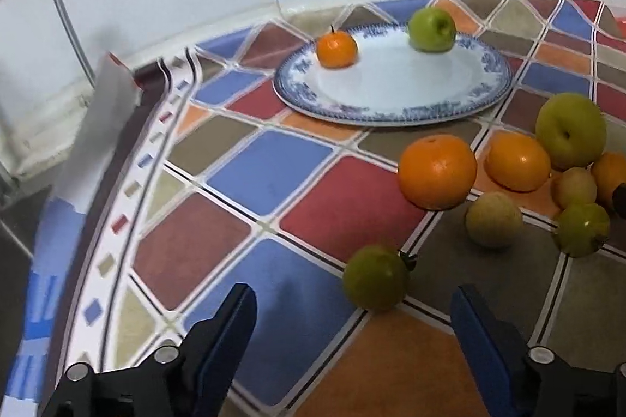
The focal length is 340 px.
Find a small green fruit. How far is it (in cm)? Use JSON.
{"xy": [377, 276], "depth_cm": 13.1}
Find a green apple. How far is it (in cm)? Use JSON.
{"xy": [431, 30], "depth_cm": 29.1}
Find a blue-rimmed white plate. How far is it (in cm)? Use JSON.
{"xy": [487, 91], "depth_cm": 23.8}
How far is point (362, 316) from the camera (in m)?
0.142
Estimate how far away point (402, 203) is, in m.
0.184
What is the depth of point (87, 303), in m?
0.157
